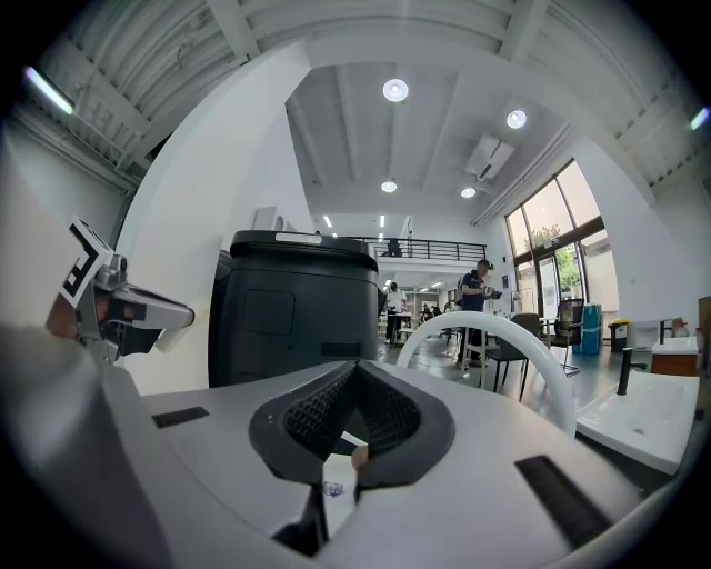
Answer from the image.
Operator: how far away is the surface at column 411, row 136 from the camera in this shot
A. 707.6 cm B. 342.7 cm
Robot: B
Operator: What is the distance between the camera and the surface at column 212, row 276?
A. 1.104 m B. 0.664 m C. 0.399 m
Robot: C
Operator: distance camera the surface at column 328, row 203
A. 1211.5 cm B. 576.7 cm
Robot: B
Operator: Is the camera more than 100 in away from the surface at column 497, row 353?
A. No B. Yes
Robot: A
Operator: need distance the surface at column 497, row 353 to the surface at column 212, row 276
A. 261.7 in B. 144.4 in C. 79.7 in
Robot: C
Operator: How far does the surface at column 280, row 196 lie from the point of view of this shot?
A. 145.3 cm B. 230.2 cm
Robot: B
